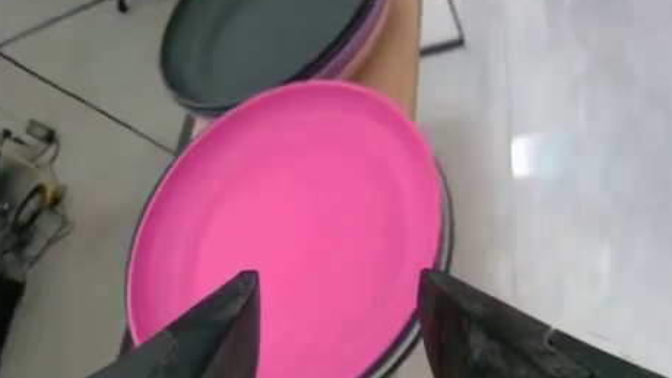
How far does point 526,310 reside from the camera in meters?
0.371

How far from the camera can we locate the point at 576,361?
0.209ft

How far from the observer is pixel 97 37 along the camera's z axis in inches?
108.37

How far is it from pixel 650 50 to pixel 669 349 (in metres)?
0.249

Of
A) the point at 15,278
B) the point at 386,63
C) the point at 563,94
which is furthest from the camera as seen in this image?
the point at 15,278

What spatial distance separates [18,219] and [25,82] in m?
1.163

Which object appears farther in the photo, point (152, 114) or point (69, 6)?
point (69, 6)

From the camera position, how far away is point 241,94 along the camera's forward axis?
0.322 metres

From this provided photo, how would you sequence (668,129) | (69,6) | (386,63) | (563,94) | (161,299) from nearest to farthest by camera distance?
(161,299) < (386,63) < (668,129) < (563,94) < (69,6)

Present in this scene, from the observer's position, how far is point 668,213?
361mm

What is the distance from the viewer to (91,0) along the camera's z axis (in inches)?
117.32

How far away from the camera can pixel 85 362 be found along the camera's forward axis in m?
1.662

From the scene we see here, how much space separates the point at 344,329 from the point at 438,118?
29.6 centimetres

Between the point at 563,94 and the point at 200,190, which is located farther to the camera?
the point at 563,94

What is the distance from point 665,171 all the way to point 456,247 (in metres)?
0.163

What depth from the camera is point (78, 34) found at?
114.17 inches

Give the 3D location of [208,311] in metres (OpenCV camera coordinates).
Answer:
(-0.022, 0.021, 0.078)

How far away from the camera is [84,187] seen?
215.2 centimetres

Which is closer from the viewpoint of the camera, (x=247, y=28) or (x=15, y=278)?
(x=247, y=28)

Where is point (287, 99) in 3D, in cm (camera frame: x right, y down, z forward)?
(-3.2, -5.6, 30.1)

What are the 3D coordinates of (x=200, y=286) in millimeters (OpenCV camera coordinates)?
(-89, 64, 302)

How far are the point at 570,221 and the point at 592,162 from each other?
0.175 feet

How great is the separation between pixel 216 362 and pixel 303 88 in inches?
9.58
